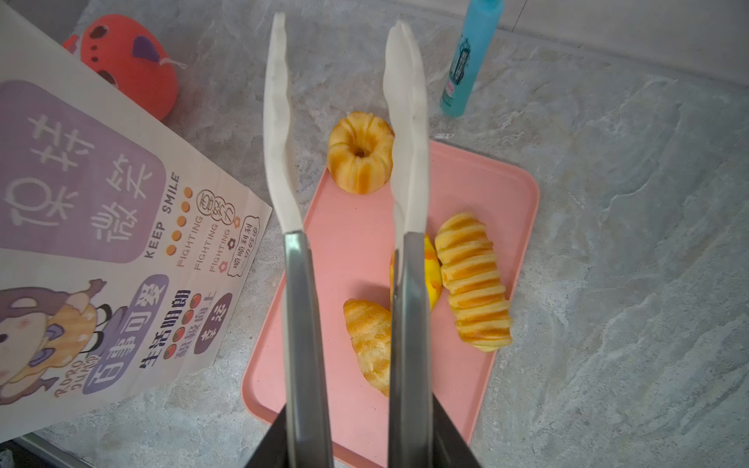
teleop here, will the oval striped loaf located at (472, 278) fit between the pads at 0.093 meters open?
yes

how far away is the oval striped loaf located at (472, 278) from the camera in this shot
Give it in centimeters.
~28 centimeters

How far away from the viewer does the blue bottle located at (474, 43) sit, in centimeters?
~26 centimeters

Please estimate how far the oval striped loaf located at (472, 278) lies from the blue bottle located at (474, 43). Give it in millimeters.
~223 millimeters

